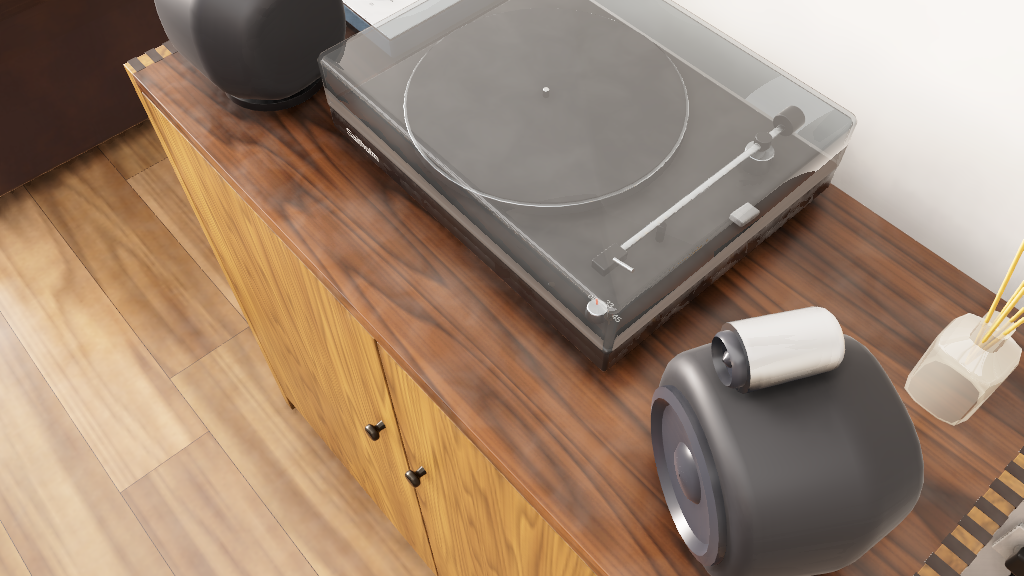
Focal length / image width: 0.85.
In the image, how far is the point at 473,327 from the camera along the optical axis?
824 millimetres

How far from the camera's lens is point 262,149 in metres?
0.960

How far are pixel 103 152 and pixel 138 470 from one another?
0.890 meters

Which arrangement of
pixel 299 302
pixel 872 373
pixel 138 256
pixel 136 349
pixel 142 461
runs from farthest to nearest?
pixel 138 256 → pixel 136 349 → pixel 142 461 → pixel 299 302 → pixel 872 373

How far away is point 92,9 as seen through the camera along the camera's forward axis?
1850mm

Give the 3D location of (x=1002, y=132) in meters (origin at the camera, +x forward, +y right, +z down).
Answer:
(0.840, 0.473, -0.150)

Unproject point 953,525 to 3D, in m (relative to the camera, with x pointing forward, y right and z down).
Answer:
(0.709, 0.359, 0.193)

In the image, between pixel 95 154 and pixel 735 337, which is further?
pixel 95 154

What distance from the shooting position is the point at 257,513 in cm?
162.4

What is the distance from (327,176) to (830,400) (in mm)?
578

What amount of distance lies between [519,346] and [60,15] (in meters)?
1.503

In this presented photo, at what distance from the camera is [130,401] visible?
1.761 metres

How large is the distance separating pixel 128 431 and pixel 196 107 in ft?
3.150

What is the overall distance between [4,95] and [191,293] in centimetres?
56.6

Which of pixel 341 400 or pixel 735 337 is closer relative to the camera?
pixel 735 337

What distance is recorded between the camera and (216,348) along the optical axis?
1.831 m

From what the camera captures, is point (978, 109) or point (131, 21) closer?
point (978, 109)

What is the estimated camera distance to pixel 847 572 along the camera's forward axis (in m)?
0.689

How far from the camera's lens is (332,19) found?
3.105ft

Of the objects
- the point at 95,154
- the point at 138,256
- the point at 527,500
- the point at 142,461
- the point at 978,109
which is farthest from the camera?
the point at 95,154

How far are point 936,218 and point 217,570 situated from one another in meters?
1.303

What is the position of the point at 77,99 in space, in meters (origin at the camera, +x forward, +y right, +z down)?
(1.974, -0.984, -0.427)

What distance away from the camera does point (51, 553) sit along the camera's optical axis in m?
1.585
